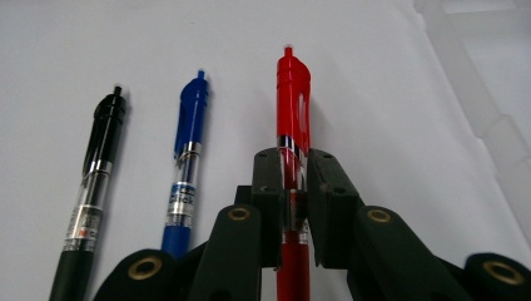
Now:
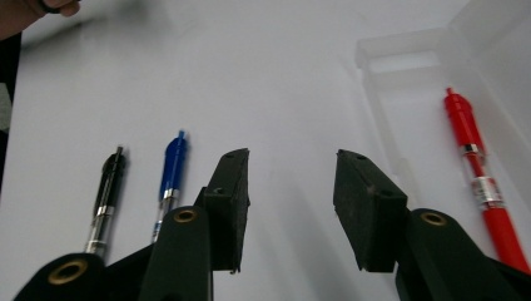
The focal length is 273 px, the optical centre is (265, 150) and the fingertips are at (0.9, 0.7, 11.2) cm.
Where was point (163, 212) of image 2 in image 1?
[182, 172]
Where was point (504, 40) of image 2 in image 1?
out of view
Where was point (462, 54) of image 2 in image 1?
out of view
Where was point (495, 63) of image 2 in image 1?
out of view
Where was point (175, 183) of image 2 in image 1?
[196, 136]
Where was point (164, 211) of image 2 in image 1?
[184, 170]
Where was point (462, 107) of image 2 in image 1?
out of view
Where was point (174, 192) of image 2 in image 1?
[195, 146]
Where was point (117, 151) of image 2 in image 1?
[114, 91]
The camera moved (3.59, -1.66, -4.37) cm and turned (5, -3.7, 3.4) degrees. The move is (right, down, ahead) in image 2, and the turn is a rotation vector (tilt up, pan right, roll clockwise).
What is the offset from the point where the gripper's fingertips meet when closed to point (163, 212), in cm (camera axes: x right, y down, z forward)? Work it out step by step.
Same point in image 1: (182, 172)
Lens distortion: small
Corrected for the turn = (182, 172) rotated by (-5, 3.7, -3.4) degrees = (202, 200)
Shift in x = 202 - 163 = 39 px
Pixels from centre = 202 - 265 = -63 px
Depth = (focal length * move right - pixels from centre * move ahead) / shift = (273 * 3.59 - (-63) * (-4.37)) / 39 = (980.07 - 275.31) / 39 = 704.76 / 39 = 18.1 cm
Right of the camera = (x - centre x) * depth / focal length = (163 - 265) * 18.1 / 273 = -6.8 cm
Down from the camera = (y - centre y) * depth / focal length = (212 - 150) * 18.1 / 273 = 4.1 cm
Offset = (right, down, depth) - fingertips = (-6.8, 4.1, 18.1) - (0.9, 0.7, 11.2) = (-7.7, 3.4, 6.9) cm
Between the fingers? no
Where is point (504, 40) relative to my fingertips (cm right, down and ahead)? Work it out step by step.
Same point in image 1: out of view, so can't triangulate
Depth ~ 18.2 cm
Right of the camera ~ 16.1 cm
Down from the camera ~ -7.4 cm
Offset = (right, down, depth) - fingertips = (16.1, -7.4, 18.2) - (0.9, 0.7, 11.2) = (15.2, -8.1, 7.0) cm
Between the fingers? no
